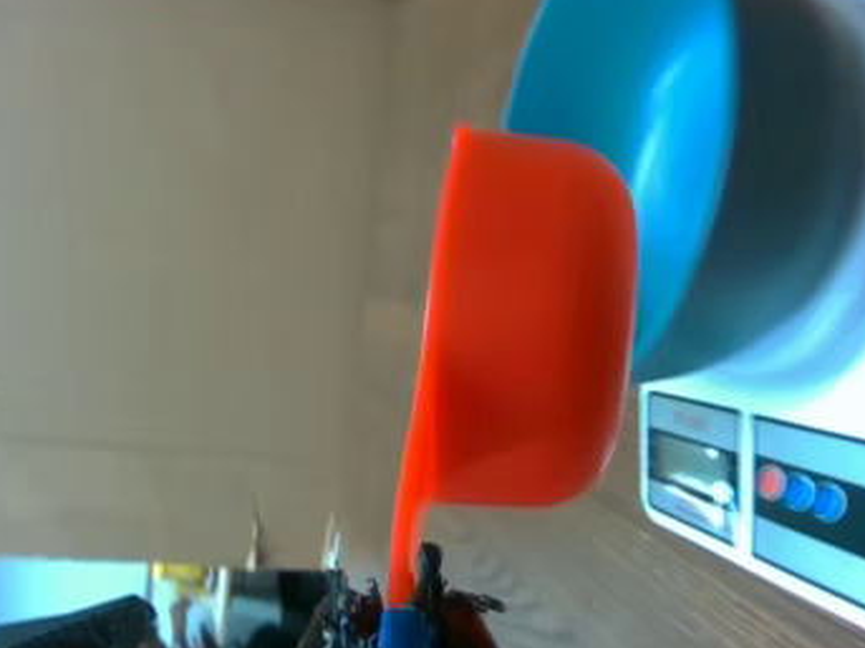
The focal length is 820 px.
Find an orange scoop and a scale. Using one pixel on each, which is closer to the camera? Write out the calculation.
Orange scoop: pixel (535, 253), depth ≈ 10.7 cm
Scale: pixel (798, 437), depth ≈ 29.0 cm
Comparison: 10.7 < 29.0
Closer to the camera: orange scoop
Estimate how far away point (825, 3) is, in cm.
26.0
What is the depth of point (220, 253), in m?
1.021
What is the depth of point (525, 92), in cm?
35.3
